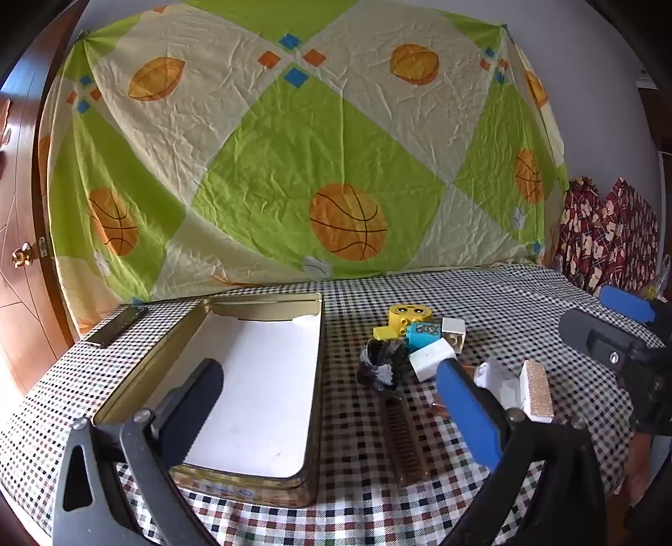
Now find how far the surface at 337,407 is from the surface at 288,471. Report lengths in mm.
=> 85 mm
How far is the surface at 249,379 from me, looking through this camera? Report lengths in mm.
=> 265 mm
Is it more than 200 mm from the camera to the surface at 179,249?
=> Yep
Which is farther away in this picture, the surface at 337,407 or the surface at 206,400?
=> The surface at 337,407
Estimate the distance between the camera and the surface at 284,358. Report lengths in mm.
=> 303 mm
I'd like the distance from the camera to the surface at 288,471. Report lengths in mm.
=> 158 mm
